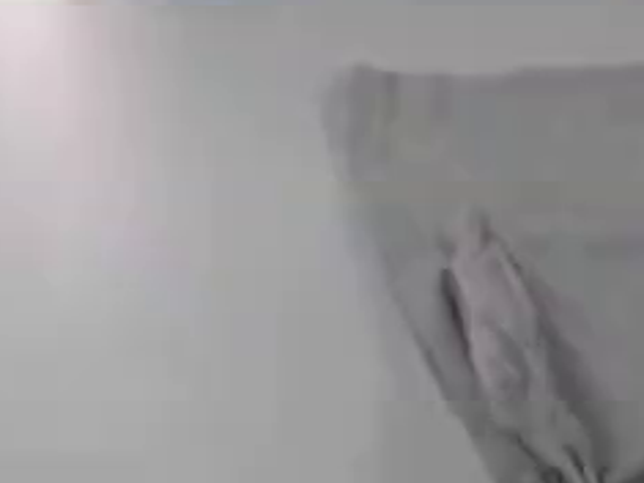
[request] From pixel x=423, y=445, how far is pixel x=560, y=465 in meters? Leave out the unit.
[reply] 0.060
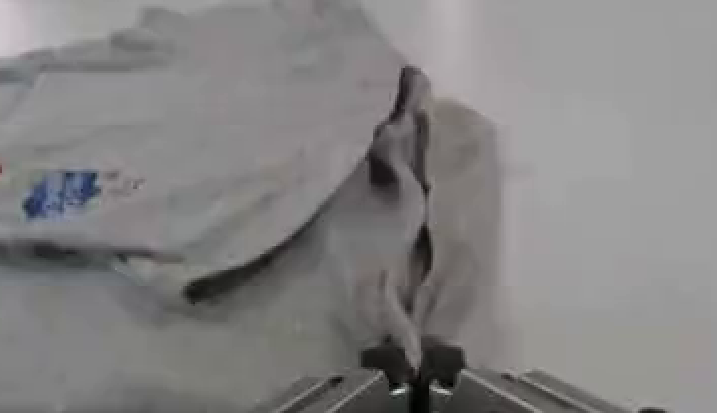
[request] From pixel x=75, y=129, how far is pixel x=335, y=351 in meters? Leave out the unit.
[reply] 0.243
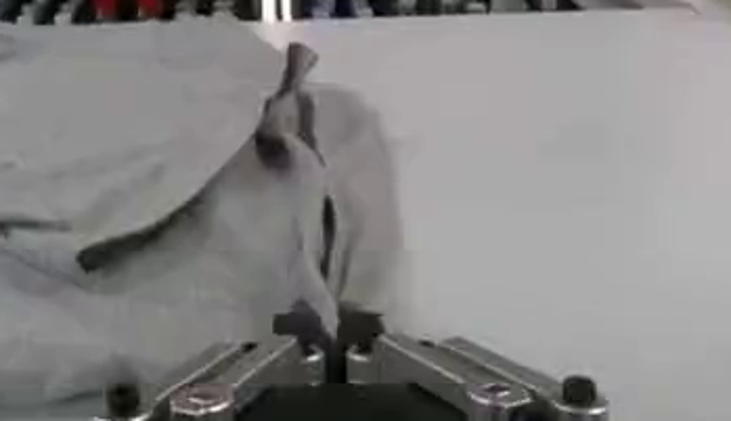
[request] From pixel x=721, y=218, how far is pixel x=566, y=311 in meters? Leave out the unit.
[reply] 0.106
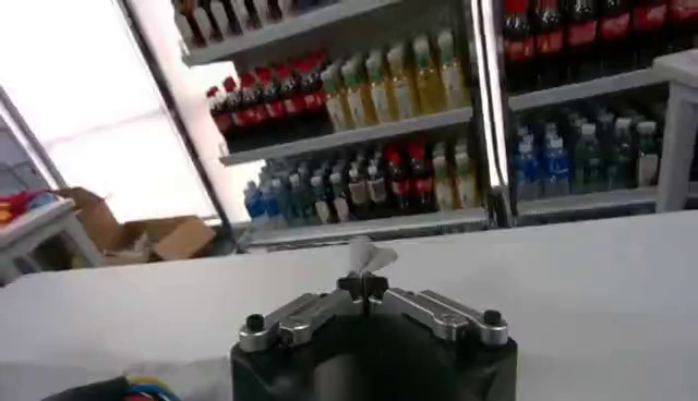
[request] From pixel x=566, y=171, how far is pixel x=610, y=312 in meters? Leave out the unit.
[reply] 0.881
